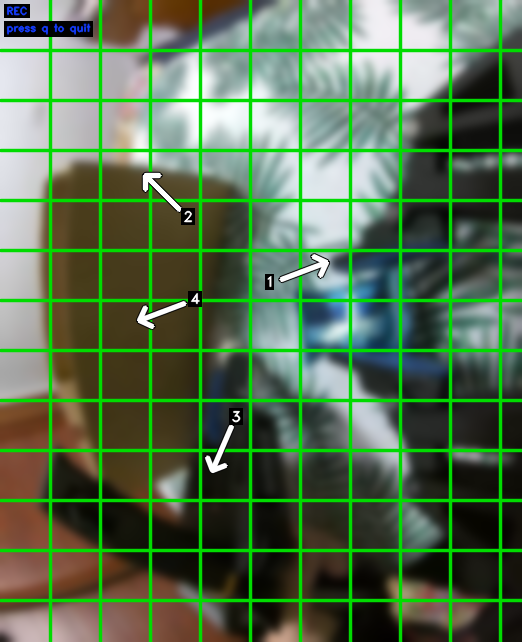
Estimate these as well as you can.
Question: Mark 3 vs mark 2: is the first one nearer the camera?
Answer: no

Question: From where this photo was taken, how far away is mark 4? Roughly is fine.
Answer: Depth: 19 centimeters.

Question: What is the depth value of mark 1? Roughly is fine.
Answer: That's 16 centimeters.

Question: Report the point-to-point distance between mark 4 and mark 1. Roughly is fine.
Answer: They're about 13 centimeters apart.

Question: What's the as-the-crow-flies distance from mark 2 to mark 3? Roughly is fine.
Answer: Looks like 20 centimeters.

